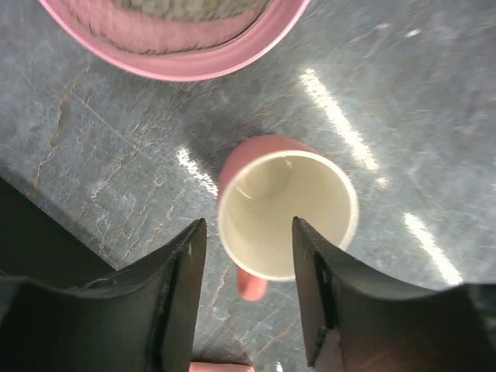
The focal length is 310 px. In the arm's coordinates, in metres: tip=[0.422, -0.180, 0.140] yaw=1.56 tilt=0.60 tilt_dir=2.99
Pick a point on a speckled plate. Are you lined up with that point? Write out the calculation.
Speckled plate: pixel (222, 60)
Where the gripper would land if lowered straight down: (237, 169)
Gap right in the image ~ -0.010 m
Gap up in the image ~ 0.086 m
Image right, in the arm's axes = (cos(yaw), sin(yaw)) = (cos(1.56), sin(1.56)) = (0.011, 1.000)
Image up, in the arm's axes = (-sin(yaw), cos(yaw)) = (-1.000, 0.011)
Move = gap right * image right + gap up * image up = -0.010 * (0.011, 1.000) + 0.086 * (-1.000, 0.011) = (-0.086, -0.009) m
Goal = tip + move = (0.422, -0.180) + (-0.086, -0.009) = (0.336, -0.189) m
Length of the move = sqrt((-0.086)**2 + (-0.009)**2) = 0.086 m
Lined up (within 0.02 m)? 0.086 >= 0.02, so no
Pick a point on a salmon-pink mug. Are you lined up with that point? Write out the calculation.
Salmon-pink mug: pixel (276, 180)
Where the gripper would land if lowered straight down: (237, 169)
Gap right in the image ~ 0.035 m
Gap up in the image ~ -0.012 m
Image right, in the arm's axes = (cos(yaw), sin(yaw)) = (cos(1.56), sin(1.56)) = (0.011, 1.000)
Image up, in the arm's axes = (-sin(yaw), cos(yaw)) = (-1.000, 0.011)
Move = gap right * image right + gap up * image up = 0.035 * (0.011, 1.000) + (-0.012) * (-1.000, 0.011) = (0.012, 0.035) m
Goal = tip + move = (0.422, -0.180) + (0.012, 0.035) = (0.434, -0.145) m
Length of the move = sqrt(0.012**2 + 0.035**2) = 0.037 m
Lined up (within 0.02 m)? 0.037 >= 0.02, so no
